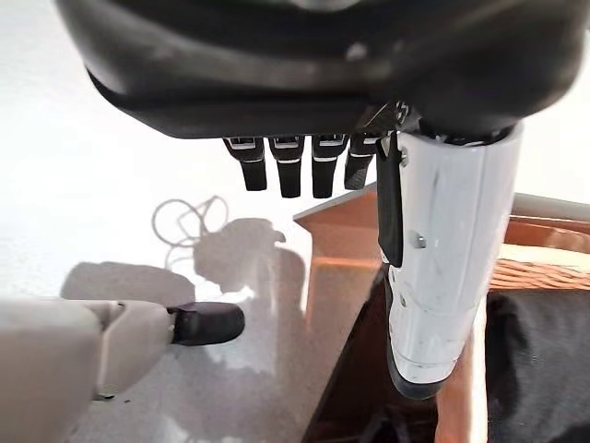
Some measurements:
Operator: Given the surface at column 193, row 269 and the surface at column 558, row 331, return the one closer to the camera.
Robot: surface at column 558, row 331
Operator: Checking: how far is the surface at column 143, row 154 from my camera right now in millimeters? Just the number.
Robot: 513
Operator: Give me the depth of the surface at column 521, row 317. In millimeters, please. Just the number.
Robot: 162
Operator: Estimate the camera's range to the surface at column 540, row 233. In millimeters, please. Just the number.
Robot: 305
